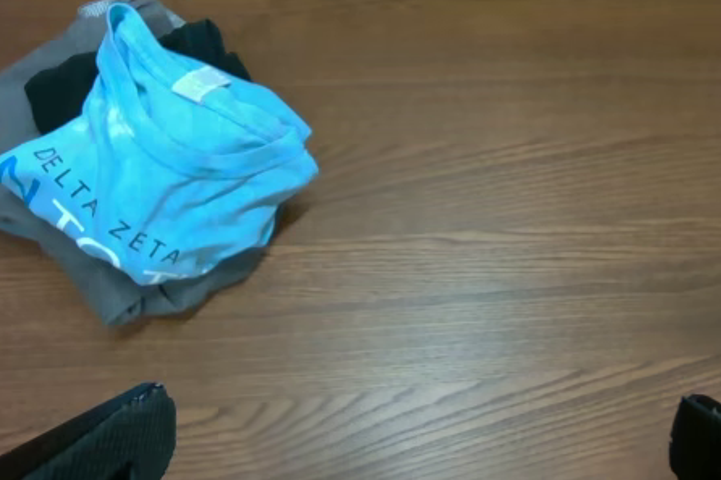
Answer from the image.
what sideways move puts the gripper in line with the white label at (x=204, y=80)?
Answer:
That's 0.190 metres to the left.
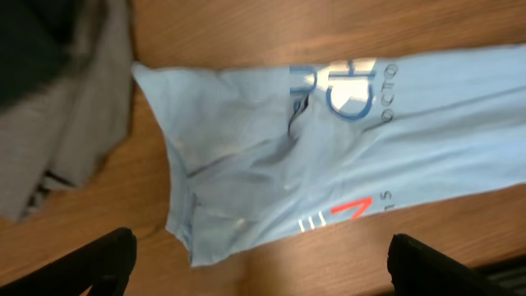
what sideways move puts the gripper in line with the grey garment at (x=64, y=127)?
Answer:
That's 0.187 metres to the left.
